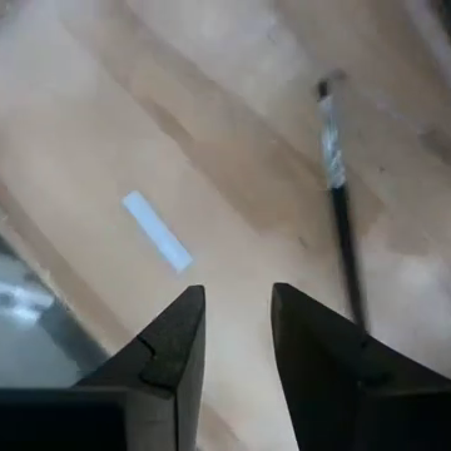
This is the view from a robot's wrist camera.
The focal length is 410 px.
Would the hand remain short of the thin dark brush seen at (341, 188) following a 90mm forward move along its axis? (Y/N) Answer: N.
Before grasping the thin dark brush seen at (341, 188), what lateral and vertical alignment move is needed? Answer: Move 44mm right and 17mm up to align with the thin dark brush seen at (341, 188).
